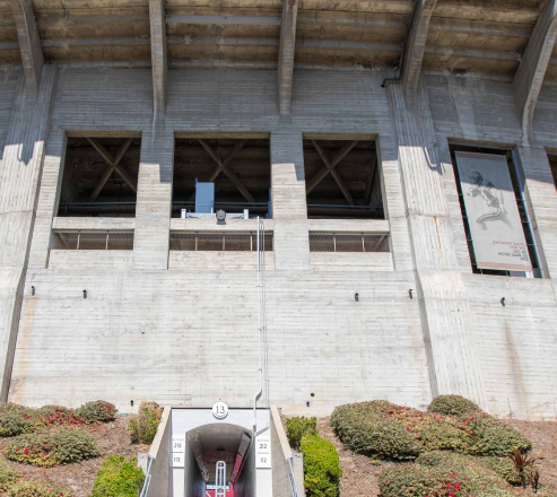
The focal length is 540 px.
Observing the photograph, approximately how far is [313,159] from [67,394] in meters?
17.7

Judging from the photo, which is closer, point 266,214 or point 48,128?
point 48,128

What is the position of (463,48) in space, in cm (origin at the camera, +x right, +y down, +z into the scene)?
(794, -864, 2497)

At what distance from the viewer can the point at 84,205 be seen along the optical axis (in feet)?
80.7

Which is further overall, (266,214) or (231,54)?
(266,214)

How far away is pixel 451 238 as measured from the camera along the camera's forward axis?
2183 cm

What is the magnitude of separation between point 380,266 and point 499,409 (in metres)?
6.53

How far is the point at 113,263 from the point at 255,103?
30.4 ft

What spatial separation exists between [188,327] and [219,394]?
269cm

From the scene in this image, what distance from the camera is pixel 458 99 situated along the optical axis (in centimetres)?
2487

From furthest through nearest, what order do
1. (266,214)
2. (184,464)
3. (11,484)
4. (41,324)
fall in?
1. (266,214)
2. (41,324)
3. (184,464)
4. (11,484)

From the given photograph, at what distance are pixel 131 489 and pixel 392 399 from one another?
36.8 ft

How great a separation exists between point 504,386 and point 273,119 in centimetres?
1370

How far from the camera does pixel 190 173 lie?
1157 inches

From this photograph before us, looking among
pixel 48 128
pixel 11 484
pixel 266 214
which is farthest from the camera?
pixel 266 214

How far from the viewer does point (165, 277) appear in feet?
65.3

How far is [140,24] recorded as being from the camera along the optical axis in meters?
22.8

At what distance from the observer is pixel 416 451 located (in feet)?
45.2

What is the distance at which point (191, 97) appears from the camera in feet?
76.7

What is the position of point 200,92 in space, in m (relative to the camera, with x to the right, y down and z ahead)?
(-3.41, -6.70, 23.55)

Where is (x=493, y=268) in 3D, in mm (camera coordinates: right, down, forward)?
(8336, 826, 22126)

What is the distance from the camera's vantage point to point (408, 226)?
21877mm

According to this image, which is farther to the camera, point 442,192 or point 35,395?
point 442,192
